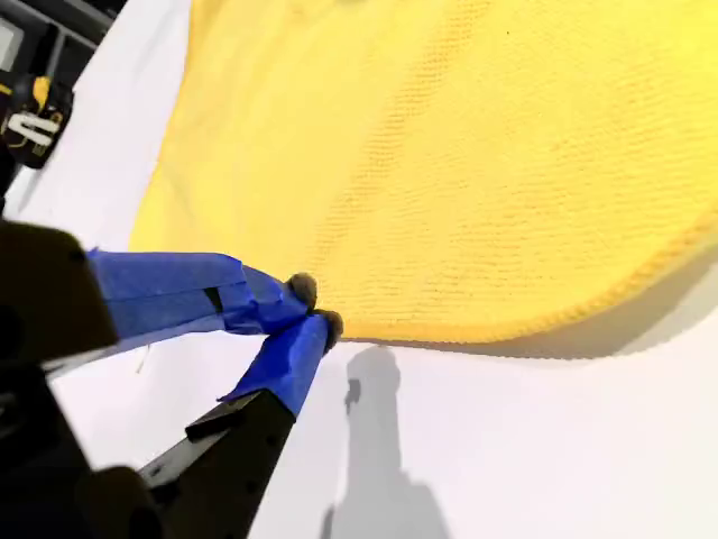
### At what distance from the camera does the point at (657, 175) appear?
I'd say 11 cm.

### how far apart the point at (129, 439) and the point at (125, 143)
Just about 29 cm.

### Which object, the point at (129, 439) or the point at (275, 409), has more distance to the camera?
The point at (129, 439), by depth.

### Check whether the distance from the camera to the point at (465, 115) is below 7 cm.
No.

